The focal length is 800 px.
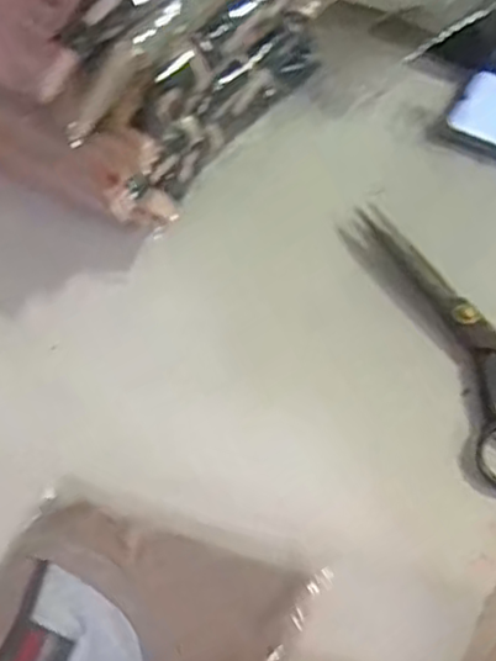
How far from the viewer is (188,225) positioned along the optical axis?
0.637m

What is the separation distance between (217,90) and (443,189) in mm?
182

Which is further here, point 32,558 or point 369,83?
point 369,83

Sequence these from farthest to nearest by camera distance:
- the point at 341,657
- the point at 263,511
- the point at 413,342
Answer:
the point at 413,342 → the point at 263,511 → the point at 341,657

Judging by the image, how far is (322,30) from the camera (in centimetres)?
68.9

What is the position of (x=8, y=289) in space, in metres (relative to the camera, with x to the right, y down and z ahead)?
(-0.171, -0.026, 0.606)

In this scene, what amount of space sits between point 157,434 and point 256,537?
0.100 meters

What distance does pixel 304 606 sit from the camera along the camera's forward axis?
1.494 ft

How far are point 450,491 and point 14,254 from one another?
0.360 m

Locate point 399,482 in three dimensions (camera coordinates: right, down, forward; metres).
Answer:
(0.099, 0.100, 0.509)

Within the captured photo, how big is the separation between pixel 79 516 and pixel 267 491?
4.69 inches

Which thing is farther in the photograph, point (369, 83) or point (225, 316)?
point (369, 83)

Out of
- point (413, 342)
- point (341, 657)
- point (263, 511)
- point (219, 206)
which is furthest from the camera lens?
point (219, 206)

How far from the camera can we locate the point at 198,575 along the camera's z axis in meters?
0.470

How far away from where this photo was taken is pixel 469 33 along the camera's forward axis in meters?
0.681

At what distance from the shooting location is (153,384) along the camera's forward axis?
56.0 cm

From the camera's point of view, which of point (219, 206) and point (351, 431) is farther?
point (219, 206)

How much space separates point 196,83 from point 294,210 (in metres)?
0.127

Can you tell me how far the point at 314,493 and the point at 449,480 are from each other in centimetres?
8.9

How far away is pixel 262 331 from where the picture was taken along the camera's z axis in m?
0.584

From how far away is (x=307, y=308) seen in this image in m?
0.590

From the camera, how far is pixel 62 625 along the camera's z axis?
1.455 ft

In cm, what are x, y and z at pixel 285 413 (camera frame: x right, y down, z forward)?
(2.6, 5.8, 54.9)
